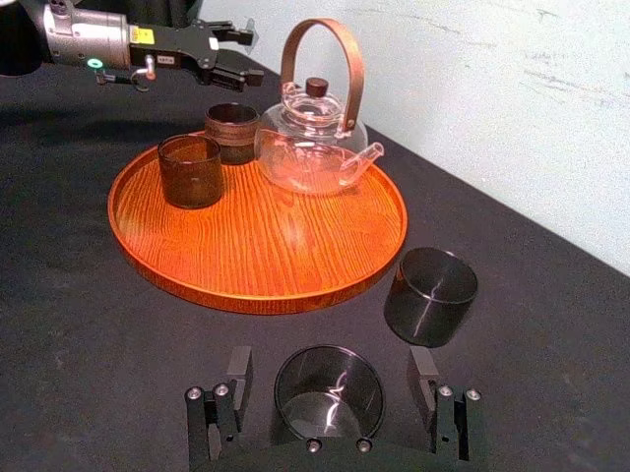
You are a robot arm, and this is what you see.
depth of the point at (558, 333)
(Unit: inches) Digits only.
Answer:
14.0
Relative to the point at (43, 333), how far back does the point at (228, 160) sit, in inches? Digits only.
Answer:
8.3
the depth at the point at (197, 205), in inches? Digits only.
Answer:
16.7
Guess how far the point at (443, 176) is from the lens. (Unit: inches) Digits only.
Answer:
22.3
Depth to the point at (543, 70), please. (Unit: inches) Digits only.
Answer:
17.3
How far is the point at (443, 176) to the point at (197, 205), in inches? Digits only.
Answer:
13.8
